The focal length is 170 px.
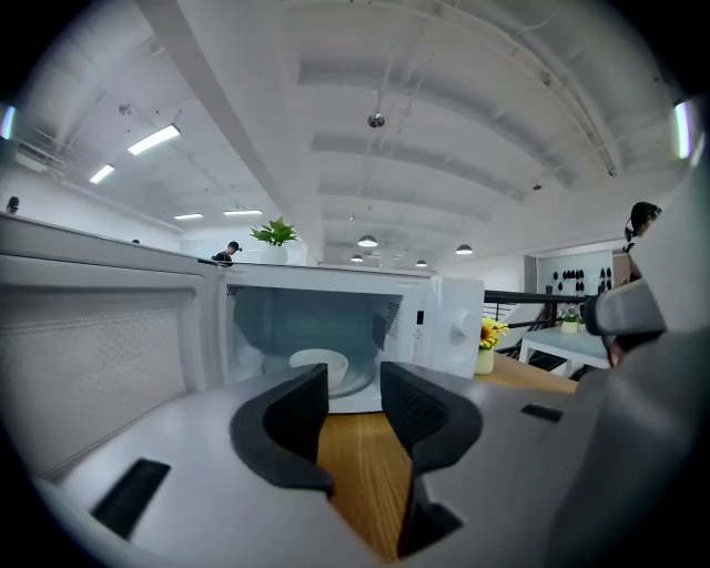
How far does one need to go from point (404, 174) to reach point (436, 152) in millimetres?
889

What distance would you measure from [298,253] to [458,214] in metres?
5.006

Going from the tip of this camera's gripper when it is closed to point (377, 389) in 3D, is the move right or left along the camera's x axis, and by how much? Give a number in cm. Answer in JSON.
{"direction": "right", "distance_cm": 3.3}

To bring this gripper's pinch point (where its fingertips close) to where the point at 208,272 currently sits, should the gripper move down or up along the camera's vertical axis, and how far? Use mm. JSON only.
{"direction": "up", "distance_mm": 70}

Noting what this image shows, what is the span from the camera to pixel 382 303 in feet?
1.242

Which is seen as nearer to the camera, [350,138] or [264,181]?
[264,181]

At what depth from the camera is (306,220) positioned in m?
3.624

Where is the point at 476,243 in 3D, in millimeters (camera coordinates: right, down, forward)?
(4135, -1414, 4944)

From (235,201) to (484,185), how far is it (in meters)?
6.525

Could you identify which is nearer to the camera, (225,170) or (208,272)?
(208,272)

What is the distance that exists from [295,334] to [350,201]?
15.114 feet

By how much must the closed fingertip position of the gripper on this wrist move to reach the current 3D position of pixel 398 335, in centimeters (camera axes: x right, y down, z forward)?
(6.4, 3.3, 16.0)

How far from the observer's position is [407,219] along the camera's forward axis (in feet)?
16.215

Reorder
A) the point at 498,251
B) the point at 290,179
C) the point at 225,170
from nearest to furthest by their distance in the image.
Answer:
the point at 290,179, the point at 225,170, the point at 498,251

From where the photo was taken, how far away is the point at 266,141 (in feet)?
4.212

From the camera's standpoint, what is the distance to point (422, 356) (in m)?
0.253

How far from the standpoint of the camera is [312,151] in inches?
108.93

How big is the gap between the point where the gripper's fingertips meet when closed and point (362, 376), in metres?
0.244

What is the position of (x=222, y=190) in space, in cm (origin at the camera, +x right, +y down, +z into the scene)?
(-345.5, -244.7, 330.9)

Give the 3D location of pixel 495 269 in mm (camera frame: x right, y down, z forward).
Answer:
(4619, -517, 4605)

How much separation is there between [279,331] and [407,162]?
387.2 cm

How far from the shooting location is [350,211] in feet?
15.806

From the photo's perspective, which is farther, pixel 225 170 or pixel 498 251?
pixel 498 251

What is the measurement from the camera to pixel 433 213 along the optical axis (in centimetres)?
451.2

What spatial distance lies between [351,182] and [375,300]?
420.3 centimetres

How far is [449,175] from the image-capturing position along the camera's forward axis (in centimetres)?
311.0

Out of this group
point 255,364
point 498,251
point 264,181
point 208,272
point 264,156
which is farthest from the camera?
point 498,251
